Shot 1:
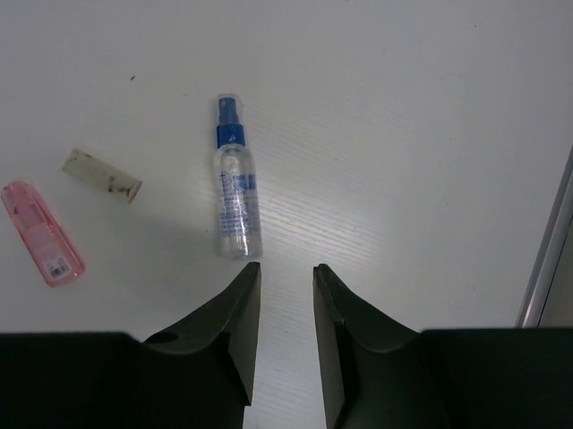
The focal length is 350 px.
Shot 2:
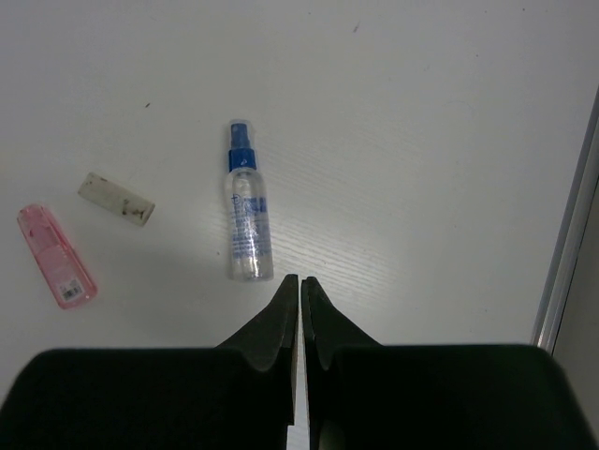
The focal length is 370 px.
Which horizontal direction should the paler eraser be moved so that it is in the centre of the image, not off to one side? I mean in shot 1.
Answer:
right
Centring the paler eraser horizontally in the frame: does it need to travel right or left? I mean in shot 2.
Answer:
right
